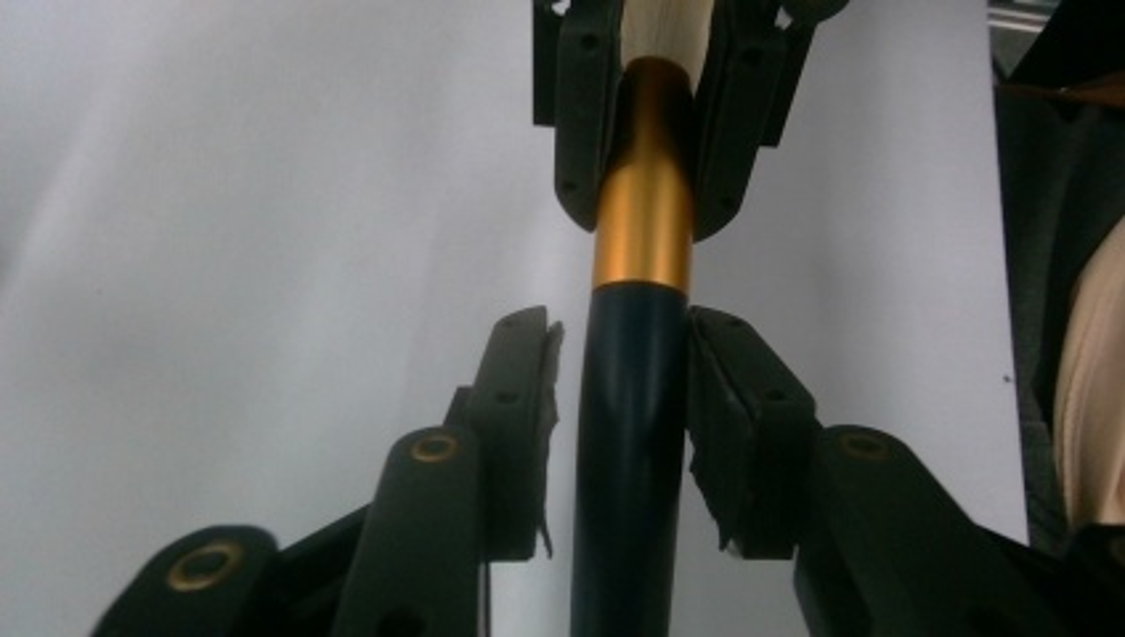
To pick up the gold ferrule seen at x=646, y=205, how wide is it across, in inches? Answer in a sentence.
A gripper closing on the gold ferrule seen at x=646, y=205 needs an opening of about 0.6 inches.
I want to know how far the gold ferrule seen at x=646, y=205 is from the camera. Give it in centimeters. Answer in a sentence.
The distance from the camera to the gold ferrule seen at x=646, y=205 is 10.1 centimeters.
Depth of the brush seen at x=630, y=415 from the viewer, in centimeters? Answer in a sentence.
Along the camera's viewing axis, the brush seen at x=630, y=415 is 8.1 centimeters out.
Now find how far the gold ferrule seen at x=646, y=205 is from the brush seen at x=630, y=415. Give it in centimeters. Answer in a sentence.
The estimated distance from the gold ferrule seen at x=646, y=205 to the brush seen at x=630, y=415 is 3.9 centimeters.
